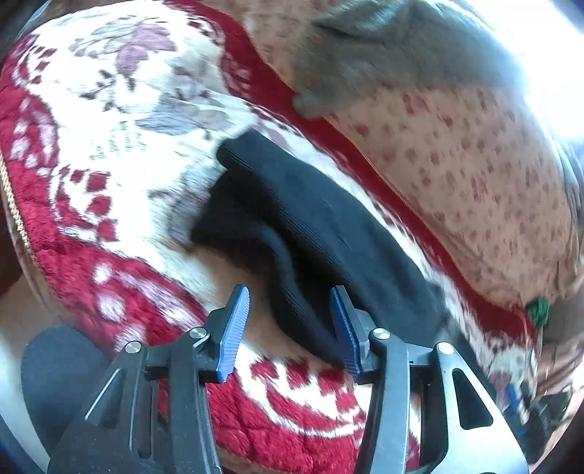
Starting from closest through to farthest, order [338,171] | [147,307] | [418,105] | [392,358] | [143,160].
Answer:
[392,358], [147,307], [143,160], [338,171], [418,105]

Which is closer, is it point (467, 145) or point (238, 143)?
point (238, 143)

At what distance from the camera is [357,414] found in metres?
0.155

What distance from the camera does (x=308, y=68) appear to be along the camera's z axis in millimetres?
366

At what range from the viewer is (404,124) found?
15.29 inches

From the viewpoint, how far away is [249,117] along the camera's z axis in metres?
0.308

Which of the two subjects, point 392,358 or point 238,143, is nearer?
point 392,358

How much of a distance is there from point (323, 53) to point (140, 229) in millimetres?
469

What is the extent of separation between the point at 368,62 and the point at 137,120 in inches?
16.45

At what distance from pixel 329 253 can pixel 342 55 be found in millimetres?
434

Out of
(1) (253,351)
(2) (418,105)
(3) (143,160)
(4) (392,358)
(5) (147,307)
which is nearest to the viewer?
(4) (392,358)

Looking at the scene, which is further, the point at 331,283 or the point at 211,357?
the point at 331,283

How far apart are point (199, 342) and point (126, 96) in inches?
12.44

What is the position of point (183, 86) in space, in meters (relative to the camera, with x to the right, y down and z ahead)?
(-0.165, -0.239, 0.264)

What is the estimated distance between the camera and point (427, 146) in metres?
0.393

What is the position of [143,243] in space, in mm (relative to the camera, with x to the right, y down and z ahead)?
(-111, 4, 145)

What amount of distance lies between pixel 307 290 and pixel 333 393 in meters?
0.103

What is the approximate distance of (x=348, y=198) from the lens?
0.216 m

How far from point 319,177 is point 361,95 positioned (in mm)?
322

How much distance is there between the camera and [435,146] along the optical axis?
39.1 centimetres

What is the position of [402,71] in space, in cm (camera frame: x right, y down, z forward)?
(23.8, -35.0, 32.7)

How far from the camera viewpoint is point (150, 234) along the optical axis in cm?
15.2

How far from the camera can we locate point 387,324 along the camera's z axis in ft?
0.596
